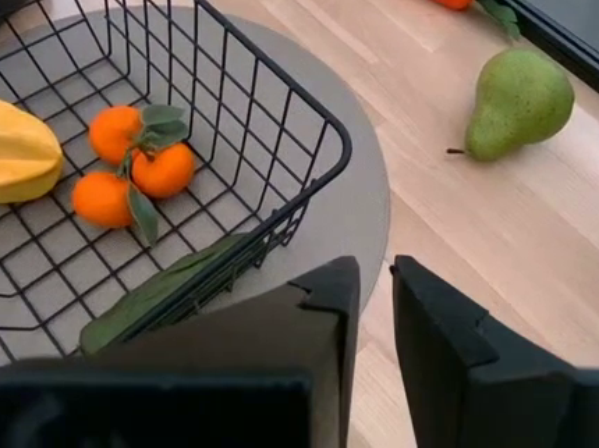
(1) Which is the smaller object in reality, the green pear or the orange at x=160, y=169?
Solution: the orange
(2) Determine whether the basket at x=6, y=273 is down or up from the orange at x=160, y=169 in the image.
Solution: down
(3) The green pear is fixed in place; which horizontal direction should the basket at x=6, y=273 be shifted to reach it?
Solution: right
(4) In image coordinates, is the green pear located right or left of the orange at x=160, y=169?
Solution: right
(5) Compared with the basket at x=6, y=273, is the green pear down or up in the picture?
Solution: up
